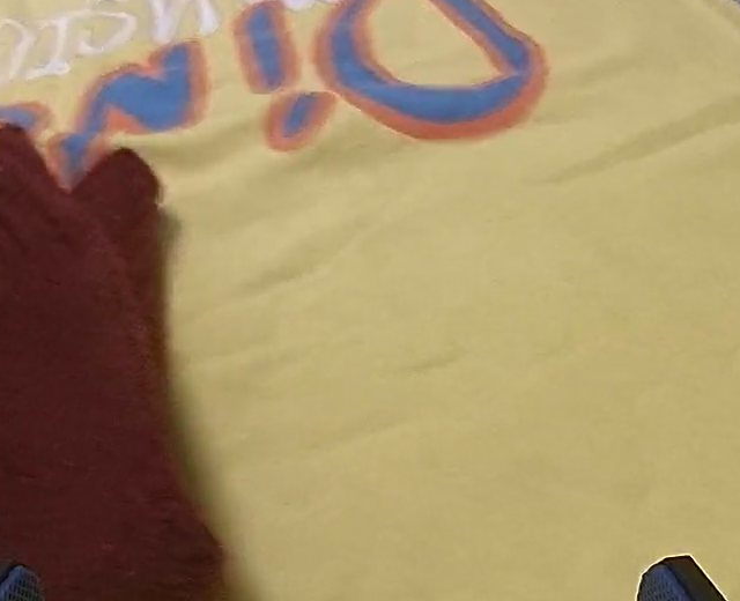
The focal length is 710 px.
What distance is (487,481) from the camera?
22.7 cm

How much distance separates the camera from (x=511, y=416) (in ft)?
0.794

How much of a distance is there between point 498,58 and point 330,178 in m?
0.139

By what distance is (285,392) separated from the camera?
253 millimetres

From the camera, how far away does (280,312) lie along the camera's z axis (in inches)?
10.86

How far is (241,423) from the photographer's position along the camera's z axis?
246 mm

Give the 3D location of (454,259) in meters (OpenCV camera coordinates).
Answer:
(0.034, -0.017, 0.288)

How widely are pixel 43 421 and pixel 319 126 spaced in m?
0.186

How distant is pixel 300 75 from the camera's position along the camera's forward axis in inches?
14.91

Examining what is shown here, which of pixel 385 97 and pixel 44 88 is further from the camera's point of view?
pixel 44 88

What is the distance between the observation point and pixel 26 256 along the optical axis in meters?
0.275

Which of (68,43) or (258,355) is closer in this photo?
(258,355)

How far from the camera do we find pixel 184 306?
28.1cm

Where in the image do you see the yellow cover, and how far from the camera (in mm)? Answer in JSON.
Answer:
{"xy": [535, 376], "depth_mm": 251}

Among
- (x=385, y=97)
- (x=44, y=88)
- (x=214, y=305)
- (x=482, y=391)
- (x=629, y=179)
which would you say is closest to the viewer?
(x=482, y=391)

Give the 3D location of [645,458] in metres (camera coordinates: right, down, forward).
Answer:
(0.095, 0.053, 0.228)

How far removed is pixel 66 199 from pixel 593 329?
22.0 cm

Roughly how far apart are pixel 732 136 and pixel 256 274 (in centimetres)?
25.2
